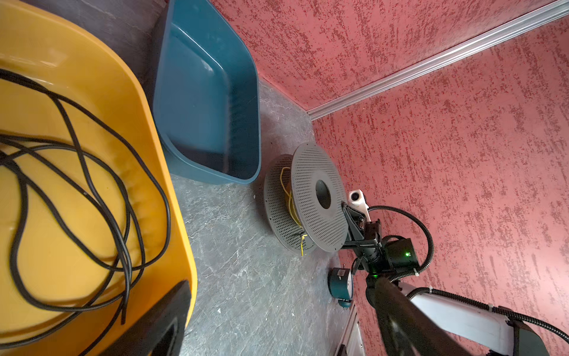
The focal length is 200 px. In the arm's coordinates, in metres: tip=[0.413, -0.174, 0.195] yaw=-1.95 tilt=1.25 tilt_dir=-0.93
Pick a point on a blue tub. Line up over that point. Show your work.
Blue tub: pixel (200, 85)
Going straight down, the gripper lands at: (107, 291)
Gap right in the picture ≈ 0.034 m
Gap up in the picture ≈ 0.277 m
Picture right, in the arm's axes = (cos(yaw), sin(yaw)) = (cos(-1.95), sin(-1.95)) = (-0.370, -0.929)
Picture up, in the arm's axes = (-sin(yaw), cos(yaw)) = (0.929, -0.370)
Move = gap right × picture right + gap up × picture up = 0.034 × (-0.370, -0.929) + 0.277 × (0.929, -0.370) = (0.245, -0.134) m
New position = tip + move = (0.413, -0.174) + (0.245, -0.134) = (0.658, -0.308) m
Distance to move = √(0.245² + (-0.134)²) = 0.279 m
Lined up already (within 0.02 m)? 0.279 ≥ 0.02, so no
